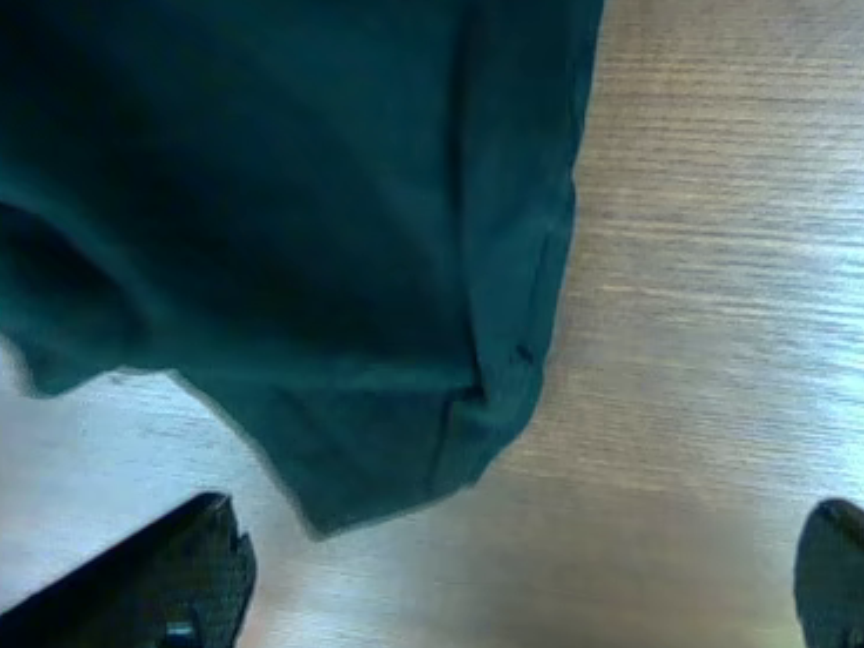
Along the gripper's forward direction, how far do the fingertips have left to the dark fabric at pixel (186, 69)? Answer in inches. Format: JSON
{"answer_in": 4.3}
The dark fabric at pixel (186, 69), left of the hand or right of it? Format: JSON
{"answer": "left"}
